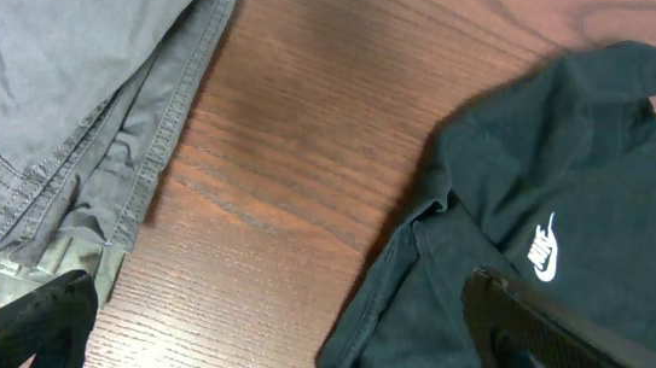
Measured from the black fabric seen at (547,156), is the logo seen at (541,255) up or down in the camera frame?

down

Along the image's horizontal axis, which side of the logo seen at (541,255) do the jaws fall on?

left

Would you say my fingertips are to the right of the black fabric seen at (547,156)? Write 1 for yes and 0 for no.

0

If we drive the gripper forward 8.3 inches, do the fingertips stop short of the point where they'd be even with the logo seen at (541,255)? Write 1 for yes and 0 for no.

0

